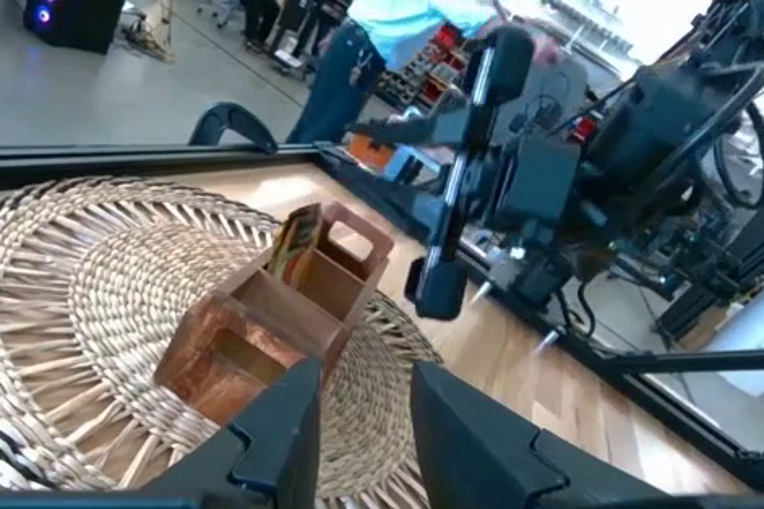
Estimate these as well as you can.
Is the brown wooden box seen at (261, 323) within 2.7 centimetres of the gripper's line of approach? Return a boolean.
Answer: False
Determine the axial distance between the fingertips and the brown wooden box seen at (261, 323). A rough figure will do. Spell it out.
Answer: Fifteen centimetres.
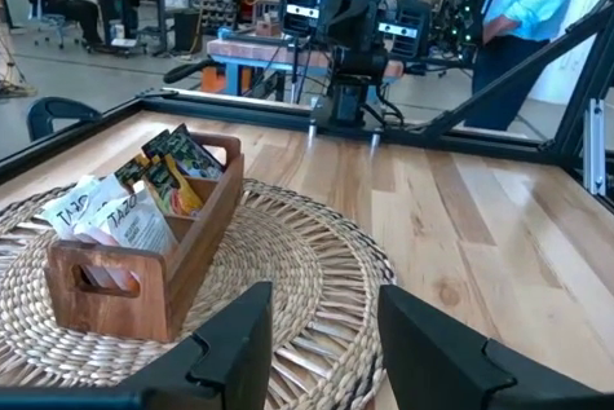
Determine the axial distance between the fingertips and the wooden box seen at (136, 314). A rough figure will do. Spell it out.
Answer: Fourteen centimetres.
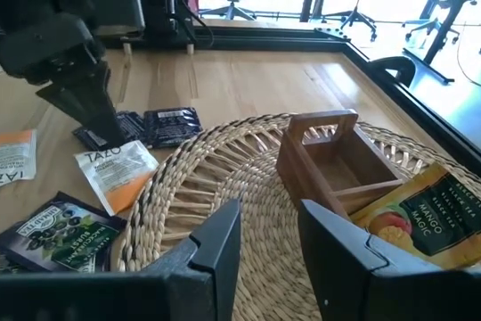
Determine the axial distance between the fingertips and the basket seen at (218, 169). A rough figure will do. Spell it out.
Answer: Eighteen centimetres.
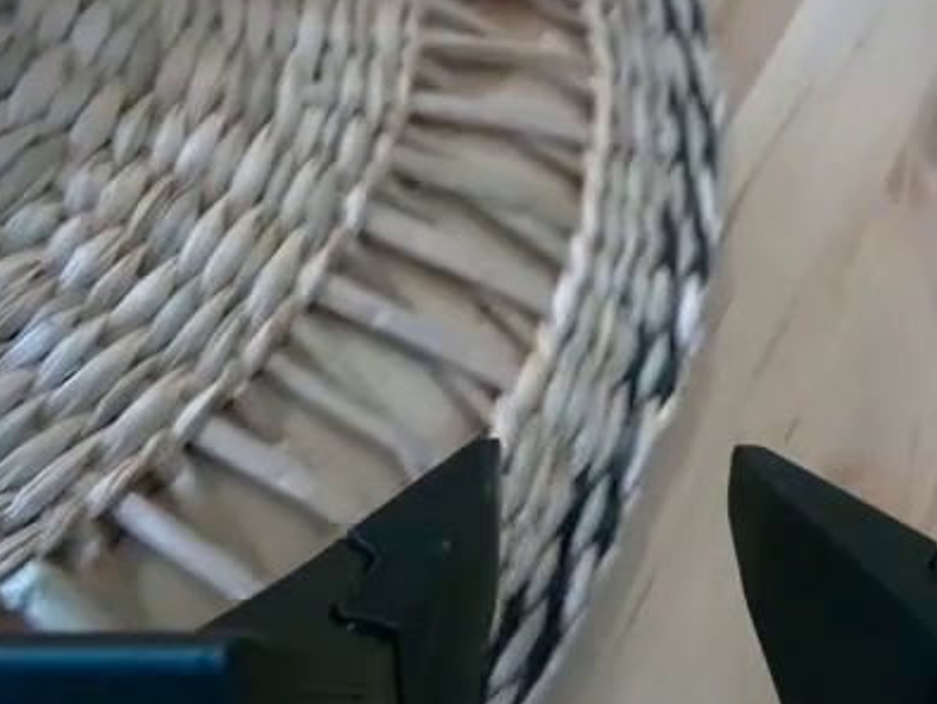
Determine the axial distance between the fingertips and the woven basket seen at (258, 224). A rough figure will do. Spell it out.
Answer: Two centimetres.
